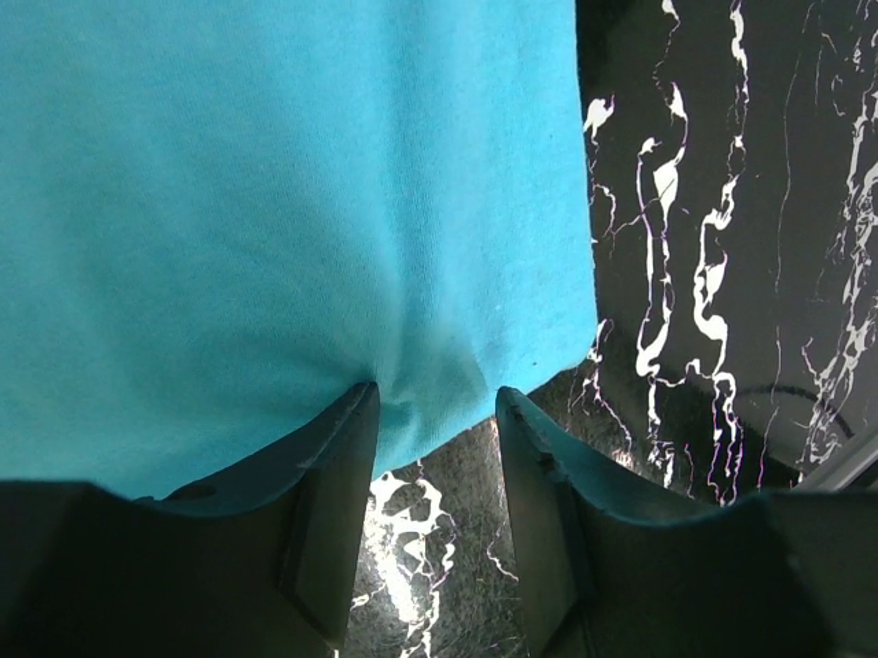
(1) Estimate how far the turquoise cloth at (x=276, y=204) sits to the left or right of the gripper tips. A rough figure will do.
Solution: For the turquoise cloth at (x=276, y=204): 0.04 m to the left.
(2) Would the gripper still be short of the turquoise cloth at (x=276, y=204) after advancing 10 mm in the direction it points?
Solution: Yes.
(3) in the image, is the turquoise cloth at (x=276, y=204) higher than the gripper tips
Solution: Yes.
